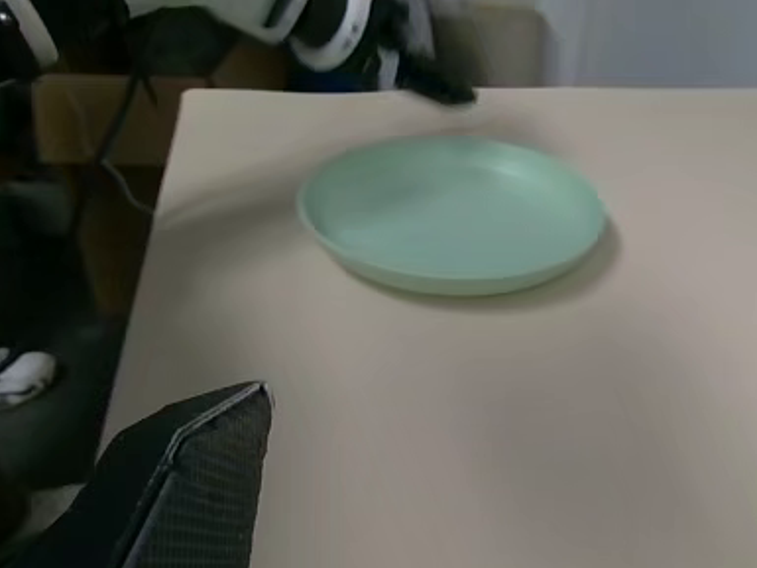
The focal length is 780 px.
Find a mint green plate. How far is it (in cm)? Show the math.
Location: (457, 217)
Endpoints: (301, 217), (604, 217)
Apparent span = 604 - 301 = 303 px
True span ≈ 19.0 cm
Distance from the camera = focal length · true span / apparent span = 780 · 19.0 / 303 = 48.9 cm
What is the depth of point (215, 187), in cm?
51.3
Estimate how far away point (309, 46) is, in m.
0.48
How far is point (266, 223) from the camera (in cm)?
48.2
